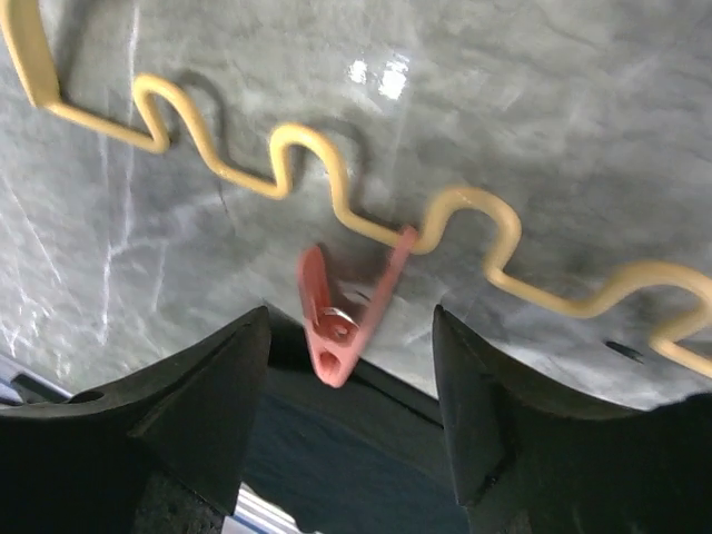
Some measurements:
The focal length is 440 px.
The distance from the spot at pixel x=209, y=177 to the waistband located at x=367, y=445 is 15 cm.
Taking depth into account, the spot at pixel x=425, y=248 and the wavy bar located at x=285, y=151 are 5 cm apart.
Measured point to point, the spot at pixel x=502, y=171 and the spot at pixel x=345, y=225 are 5 cm apart.
